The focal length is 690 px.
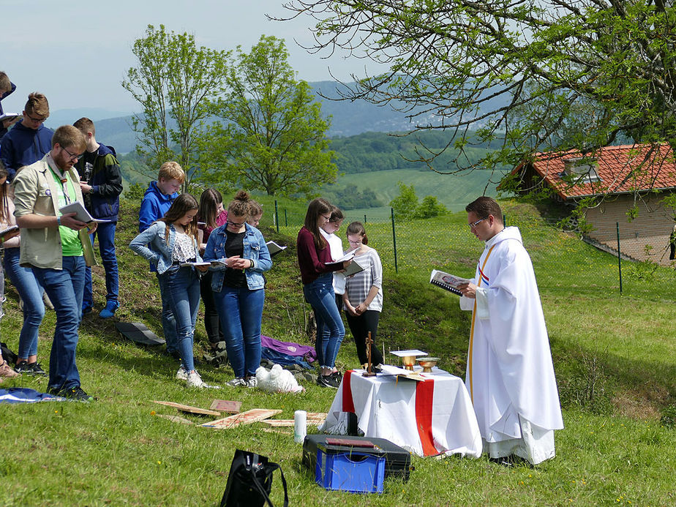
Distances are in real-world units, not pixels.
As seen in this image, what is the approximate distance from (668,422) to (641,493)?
4.55m

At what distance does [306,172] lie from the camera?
1612 inches

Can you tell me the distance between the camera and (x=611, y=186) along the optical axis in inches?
453

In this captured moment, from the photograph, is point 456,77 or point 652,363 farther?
point 652,363

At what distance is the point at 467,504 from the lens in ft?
15.6

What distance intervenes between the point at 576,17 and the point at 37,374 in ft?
30.3

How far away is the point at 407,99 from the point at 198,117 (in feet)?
74.3

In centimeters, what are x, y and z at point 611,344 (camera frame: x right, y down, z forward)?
(607, 203, 1536)

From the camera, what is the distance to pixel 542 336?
602 cm

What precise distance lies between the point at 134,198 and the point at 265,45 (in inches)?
448

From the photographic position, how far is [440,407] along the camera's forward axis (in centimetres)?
588

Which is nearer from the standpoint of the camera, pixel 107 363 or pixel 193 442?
pixel 193 442

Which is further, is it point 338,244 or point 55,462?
point 338,244

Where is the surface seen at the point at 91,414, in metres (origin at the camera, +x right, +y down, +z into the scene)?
(-1.96, 1.27, 5.47)

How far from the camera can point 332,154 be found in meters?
41.3

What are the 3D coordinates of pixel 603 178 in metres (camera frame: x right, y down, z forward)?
(4.95, -1.39, 12.91)

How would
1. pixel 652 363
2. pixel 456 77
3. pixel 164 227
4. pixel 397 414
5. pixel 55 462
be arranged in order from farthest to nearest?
pixel 652 363 > pixel 456 77 > pixel 164 227 > pixel 397 414 > pixel 55 462

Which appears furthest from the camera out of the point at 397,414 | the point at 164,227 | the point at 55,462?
the point at 164,227

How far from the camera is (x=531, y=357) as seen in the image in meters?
5.95

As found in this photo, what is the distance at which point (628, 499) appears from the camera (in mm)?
5281

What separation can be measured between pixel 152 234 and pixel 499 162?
6.86 m

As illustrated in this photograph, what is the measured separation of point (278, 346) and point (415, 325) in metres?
4.72

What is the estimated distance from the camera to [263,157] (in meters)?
38.9
